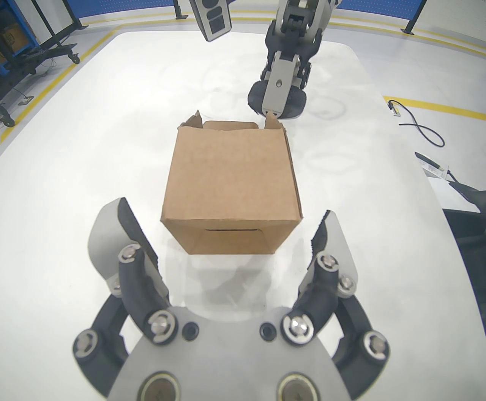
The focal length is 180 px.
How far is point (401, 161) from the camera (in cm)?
23.5
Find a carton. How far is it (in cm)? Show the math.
Pixel: (231, 190)
Edge pixels: (166, 187), (297, 187)
Size in pixels = 297 - 166 = 131 px
True size ≈ 8.1 cm
Distance from the camera = focal length · true size / size in pixels = 180 · 8.1 / 131 = 11.1 cm
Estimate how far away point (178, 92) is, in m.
0.30
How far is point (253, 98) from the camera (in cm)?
18.3
